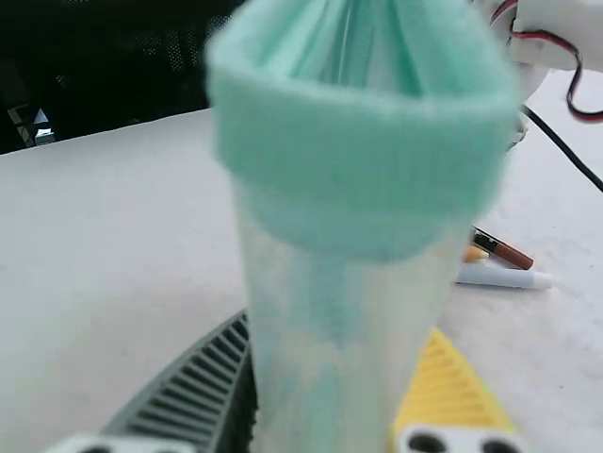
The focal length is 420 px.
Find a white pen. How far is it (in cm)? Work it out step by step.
Pixel: (472, 274)
Opposite edges: (458, 273), (552, 280)
Apparent size = sqrt((552 - 458)^2 + (280 - 273)^2) = 94 px
Actual size ≈ 5.9 cm
Distance from the camera = focal length * actual size / apparent size = 420 * 5.9 / 94 = 26.4 cm
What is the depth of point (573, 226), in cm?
31.9
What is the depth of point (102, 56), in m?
0.53
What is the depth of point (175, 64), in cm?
56.3
